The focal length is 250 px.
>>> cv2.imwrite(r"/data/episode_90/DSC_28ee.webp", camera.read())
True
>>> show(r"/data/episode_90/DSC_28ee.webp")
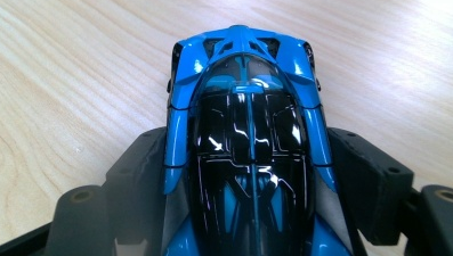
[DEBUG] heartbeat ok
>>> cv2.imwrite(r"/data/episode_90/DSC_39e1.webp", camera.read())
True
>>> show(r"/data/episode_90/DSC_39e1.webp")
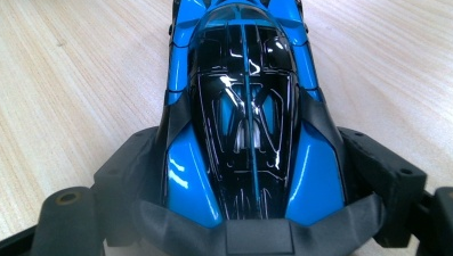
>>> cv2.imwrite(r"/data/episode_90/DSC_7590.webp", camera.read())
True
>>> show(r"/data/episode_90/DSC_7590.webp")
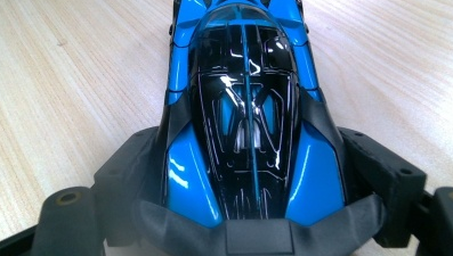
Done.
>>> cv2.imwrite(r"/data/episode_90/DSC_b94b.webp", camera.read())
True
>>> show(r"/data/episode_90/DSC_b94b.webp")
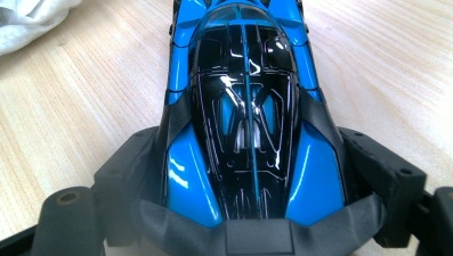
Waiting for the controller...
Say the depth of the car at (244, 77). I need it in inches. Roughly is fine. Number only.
3

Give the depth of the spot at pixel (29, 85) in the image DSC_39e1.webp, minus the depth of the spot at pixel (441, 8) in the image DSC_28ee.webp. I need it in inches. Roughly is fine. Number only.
-2

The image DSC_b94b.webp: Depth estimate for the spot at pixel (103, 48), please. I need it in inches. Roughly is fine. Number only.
6

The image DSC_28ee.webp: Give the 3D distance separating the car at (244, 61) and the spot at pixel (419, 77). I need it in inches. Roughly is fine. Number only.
5

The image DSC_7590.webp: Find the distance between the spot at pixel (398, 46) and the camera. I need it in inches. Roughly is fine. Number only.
6

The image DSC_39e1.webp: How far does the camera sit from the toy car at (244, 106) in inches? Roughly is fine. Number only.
3

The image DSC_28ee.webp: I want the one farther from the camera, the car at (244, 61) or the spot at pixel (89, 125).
spot at pixel (89, 125)

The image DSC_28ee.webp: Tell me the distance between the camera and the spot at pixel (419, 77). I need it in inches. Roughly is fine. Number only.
6

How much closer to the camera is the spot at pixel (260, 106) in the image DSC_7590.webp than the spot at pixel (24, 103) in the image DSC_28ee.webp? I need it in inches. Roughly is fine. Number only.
2

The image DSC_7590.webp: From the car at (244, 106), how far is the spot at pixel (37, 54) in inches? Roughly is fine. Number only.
5

